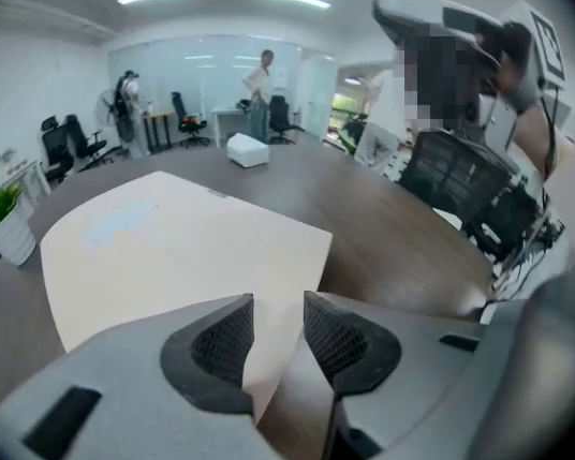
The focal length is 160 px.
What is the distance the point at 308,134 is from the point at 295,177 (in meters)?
5.040

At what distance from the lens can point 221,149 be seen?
0.552 meters

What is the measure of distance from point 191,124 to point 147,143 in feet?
3.221

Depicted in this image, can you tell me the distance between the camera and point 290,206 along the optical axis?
33.2cm

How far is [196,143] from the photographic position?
9.464 ft

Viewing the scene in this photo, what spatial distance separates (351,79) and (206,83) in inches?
138.26

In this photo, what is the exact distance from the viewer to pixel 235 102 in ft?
9.352

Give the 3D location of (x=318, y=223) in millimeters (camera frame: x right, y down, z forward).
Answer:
(57, -12, 303)

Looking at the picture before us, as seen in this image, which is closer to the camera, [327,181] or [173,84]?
[327,181]

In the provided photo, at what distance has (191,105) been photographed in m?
2.543

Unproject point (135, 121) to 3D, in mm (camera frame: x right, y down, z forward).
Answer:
(-2446, -1716, 1638)

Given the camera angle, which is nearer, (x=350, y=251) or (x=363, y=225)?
(x=350, y=251)

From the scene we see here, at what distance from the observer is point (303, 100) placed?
12.306ft

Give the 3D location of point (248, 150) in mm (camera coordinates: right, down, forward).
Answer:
(-109, -225, 418)

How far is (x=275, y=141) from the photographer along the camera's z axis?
329.2 centimetres

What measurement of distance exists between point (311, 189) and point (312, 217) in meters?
0.113

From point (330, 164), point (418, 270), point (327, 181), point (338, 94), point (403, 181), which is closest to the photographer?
point (418, 270)

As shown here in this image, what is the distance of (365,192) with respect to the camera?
43.0 centimetres

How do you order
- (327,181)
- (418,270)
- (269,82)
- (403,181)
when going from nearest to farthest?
(418,270) < (327,181) < (403,181) < (269,82)

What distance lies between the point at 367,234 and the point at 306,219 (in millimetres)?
121

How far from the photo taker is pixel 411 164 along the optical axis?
705 millimetres

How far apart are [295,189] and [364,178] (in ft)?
0.925

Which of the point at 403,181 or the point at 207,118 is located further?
the point at 207,118
